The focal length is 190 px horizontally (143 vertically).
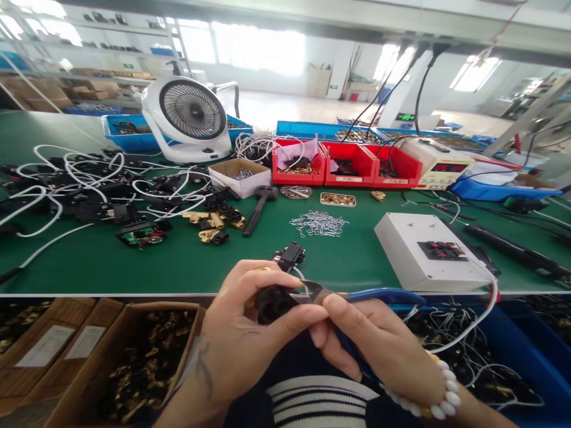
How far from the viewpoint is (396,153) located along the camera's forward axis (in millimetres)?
700

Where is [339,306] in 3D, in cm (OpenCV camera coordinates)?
(3.7, 8.5, 12.3)

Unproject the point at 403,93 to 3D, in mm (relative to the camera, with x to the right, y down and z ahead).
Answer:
(2062, -2783, 3322)

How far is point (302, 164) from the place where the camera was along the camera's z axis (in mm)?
659

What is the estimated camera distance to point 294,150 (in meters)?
0.66

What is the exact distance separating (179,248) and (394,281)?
1.459 ft

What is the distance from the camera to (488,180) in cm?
57.3

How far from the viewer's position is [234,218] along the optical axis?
0.42 metres

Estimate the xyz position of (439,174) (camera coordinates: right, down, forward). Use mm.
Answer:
(500, -169, 595)

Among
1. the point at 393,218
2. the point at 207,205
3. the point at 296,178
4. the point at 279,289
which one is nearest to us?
the point at 279,289

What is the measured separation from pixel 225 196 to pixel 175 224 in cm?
15.5

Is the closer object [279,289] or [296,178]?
[279,289]

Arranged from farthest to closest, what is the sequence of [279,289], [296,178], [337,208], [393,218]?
[296,178], [337,208], [393,218], [279,289]

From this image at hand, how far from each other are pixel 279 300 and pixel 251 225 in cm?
30.9

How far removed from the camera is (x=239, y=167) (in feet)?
2.07

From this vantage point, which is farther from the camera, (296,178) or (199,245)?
(296,178)

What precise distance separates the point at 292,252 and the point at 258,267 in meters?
0.17

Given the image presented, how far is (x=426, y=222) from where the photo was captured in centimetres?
38.8

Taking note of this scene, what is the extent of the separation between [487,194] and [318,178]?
1.827 ft

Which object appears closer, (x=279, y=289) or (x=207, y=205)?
(x=279, y=289)

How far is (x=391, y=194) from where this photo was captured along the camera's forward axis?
0.62 m

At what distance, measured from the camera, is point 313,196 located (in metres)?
0.57

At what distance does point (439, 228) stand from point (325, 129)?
3.297 feet
